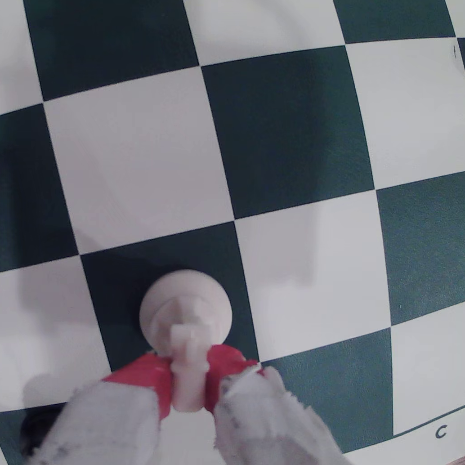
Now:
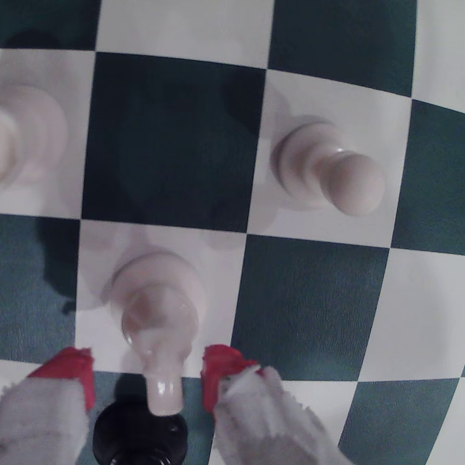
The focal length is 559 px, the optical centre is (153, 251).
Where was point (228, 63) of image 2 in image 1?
out of view
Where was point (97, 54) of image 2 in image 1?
out of view
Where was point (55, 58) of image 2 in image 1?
out of view
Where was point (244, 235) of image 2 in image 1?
out of view
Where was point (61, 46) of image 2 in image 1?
out of view
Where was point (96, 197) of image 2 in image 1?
out of view
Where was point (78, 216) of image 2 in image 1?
out of view
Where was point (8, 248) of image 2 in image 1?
out of view
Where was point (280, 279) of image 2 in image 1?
out of view
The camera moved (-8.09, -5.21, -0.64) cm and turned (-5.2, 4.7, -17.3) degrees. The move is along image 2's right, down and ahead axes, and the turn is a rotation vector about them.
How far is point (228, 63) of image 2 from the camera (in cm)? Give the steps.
Same point in image 1: out of view, so can't triangulate
Depth ≈ 11.1 cm
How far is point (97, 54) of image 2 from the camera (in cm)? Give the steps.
Same point in image 1: out of view, so can't triangulate
Depth ≈ 11.0 cm
